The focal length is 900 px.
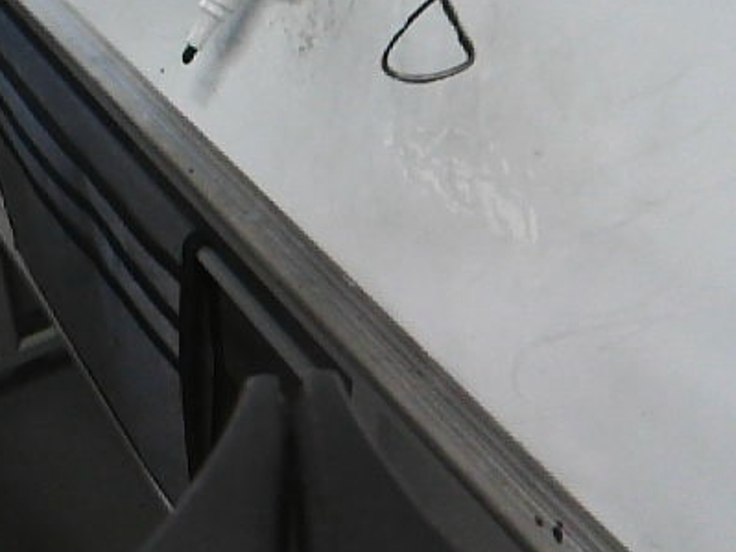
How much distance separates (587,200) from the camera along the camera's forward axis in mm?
267

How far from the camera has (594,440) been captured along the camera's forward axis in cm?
25.4

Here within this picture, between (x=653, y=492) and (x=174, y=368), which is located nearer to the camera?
(x=653, y=492)

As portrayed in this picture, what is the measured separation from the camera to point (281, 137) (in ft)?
1.121

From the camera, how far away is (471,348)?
280mm

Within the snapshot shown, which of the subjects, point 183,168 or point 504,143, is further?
point 183,168

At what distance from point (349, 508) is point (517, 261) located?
0.202 metres

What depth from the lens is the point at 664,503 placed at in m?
0.241

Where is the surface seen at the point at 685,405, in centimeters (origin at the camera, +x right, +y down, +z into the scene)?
(8.0, 3.2, 24.2)

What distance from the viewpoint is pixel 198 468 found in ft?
2.028

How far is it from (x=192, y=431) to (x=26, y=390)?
2.970 ft

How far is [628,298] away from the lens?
0.838 ft

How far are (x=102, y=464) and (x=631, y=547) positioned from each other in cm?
118.3

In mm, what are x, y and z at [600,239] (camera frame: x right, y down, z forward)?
(65, -11, 263)

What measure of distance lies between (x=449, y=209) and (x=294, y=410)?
0.200 metres

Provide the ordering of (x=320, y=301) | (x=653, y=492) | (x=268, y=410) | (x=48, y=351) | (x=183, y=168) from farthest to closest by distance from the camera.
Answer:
(x=48, y=351), (x=183, y=168), (x=320, y=301), (x=653, y=492), (x=268, y=410)

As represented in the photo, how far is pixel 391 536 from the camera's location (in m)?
0.078

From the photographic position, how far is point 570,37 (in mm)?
279

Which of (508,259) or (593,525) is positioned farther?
(508,259)

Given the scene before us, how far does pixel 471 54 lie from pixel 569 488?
0.138 m

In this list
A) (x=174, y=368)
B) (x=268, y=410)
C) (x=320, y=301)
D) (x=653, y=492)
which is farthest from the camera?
(x=174, y=368)

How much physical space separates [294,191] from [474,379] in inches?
4.01

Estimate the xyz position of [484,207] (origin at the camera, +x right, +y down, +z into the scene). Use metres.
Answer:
(0.036, -0.022, 0.286)
